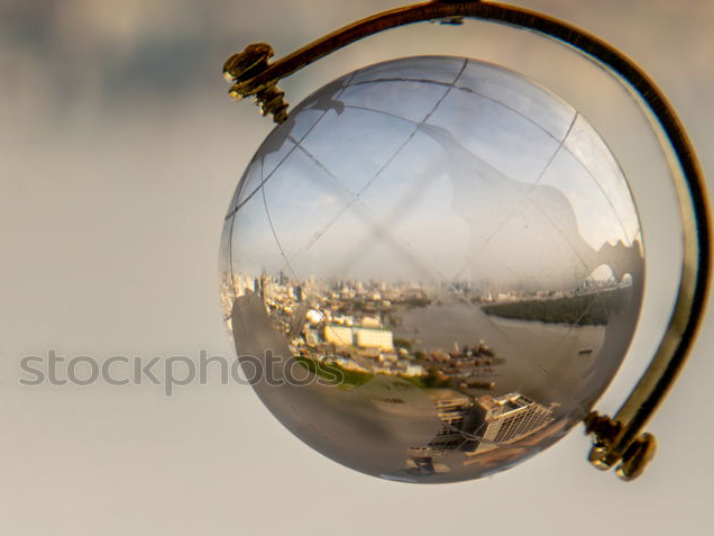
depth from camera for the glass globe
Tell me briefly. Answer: The distance between the lens and the glass globe is 0.211 m.
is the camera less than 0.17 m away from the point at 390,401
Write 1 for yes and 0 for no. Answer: 0
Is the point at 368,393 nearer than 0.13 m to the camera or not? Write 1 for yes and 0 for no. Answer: 0
